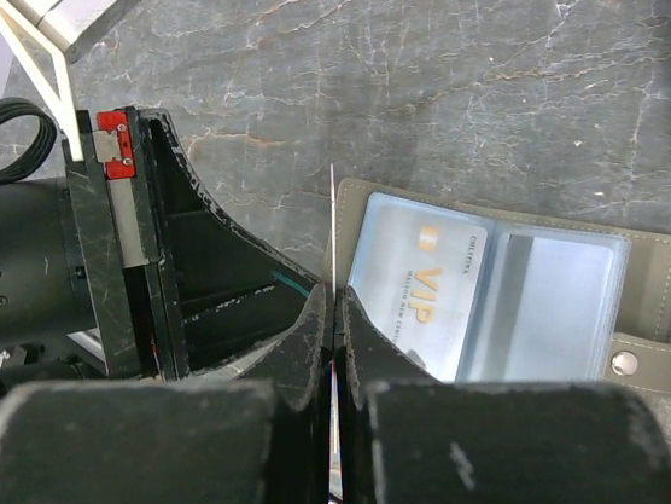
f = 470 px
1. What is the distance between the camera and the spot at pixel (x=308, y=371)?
Maybe 8.4 centimeters.
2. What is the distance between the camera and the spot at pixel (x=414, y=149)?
Maybe 25.9 centimeters.
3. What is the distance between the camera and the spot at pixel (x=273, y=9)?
Maybe 31.2 centimeters.
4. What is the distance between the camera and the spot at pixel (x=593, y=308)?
Maybe 18.7 centimeters.
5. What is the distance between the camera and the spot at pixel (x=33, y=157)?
Maybe 16.4 centimeters.
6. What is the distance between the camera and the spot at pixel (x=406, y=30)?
Maybe 26.5 centimeters.
